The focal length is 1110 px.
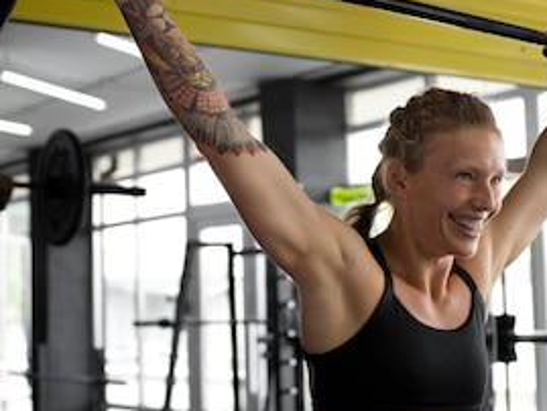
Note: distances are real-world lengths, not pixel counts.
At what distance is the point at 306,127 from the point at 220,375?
2.12 m

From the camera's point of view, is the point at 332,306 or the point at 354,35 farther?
the point at 354,35

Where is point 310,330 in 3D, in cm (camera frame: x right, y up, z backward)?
(5, -18, -162)

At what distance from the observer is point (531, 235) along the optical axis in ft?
6.61

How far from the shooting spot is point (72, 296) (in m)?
9.63

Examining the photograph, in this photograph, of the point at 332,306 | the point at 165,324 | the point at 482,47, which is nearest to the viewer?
the point at 332,306

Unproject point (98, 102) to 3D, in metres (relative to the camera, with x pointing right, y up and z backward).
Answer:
(-1.25, 0.74, -8.02)

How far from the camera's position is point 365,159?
6981 millimetres

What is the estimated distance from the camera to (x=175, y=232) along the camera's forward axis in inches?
327

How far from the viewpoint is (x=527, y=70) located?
3.72 metres

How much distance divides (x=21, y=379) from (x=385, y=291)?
971 cm

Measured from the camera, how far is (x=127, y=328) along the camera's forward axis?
30.4 ft

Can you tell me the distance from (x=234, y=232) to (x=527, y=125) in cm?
233

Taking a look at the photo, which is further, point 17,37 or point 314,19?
point 17,37

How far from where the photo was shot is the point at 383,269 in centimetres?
165

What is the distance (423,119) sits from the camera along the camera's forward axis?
1.71 m

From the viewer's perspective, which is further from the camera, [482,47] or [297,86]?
[297,86]

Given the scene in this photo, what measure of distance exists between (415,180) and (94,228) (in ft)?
26.3

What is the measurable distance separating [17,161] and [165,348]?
2.73m

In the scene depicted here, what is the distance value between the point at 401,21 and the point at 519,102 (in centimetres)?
291

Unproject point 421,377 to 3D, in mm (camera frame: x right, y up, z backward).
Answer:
(217, -251, -1614)

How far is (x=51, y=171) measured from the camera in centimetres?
402

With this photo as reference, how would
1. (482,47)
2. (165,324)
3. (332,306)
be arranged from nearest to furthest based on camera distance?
(332,306)
(482,47)
(165,324)
